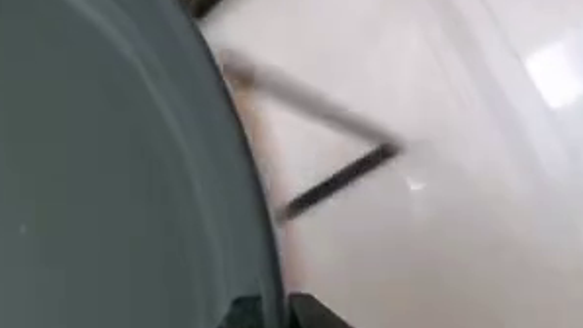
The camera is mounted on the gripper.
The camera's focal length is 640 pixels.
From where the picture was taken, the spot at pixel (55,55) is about 150 mm away.
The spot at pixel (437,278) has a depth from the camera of 365 mm.
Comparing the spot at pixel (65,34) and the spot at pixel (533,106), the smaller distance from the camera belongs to the spot at pixel (65,34).
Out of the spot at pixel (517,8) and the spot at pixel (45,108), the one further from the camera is the spot at pixel (517,8).
